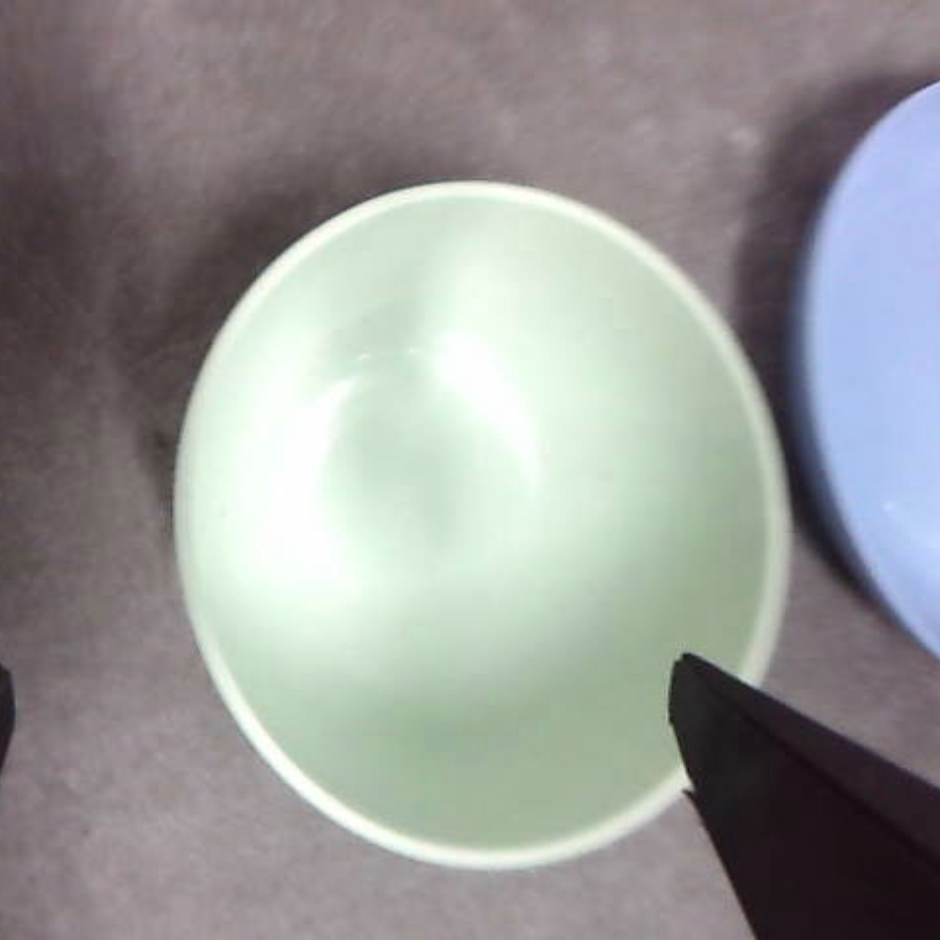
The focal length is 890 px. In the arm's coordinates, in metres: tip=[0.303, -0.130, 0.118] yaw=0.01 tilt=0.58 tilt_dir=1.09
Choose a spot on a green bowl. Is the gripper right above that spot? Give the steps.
Green bowl: at (480, 478)
Going straight down, the gripper lands at: (256, 657)
Error right in the picture ≈ 0.067 m
Error up in the picture ≈ 0.045 m
Picture right, in the arm's axes = (cos(yaw), sin(yaw)) = (cos(0.01), sin(0.01)) = (1.000, 0.010)
Picture up, in the arm's axes = (-sin(yaw), cos(yaw)) = (-0.010, 1.000)
Move = error right × picture right + error up × picture up = 0.067 × (1.000, 0.010) + 0.045 × (-0.010, 1.000) = (0.067, 0.046) m
Goal = tip + move = (0.303, -0.130) + (0.067, 0.046) = (0.370, -0.084) m
Distance to move = √(0.067² + 0.046²) = 0.081 m
Lined up (within 0.02 m)? 0.081 ≥ 0.02, so no
